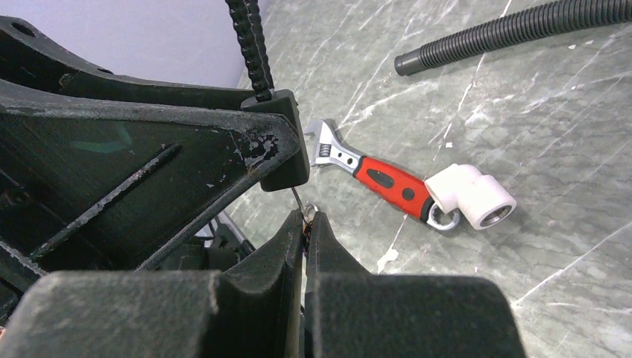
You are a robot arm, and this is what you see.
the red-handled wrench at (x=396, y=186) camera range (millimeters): 335
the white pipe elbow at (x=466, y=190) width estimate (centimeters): 3.9
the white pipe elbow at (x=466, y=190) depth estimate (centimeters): 26.1
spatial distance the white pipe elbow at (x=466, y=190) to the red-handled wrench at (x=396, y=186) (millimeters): 84
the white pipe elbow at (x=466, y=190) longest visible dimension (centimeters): 6.0
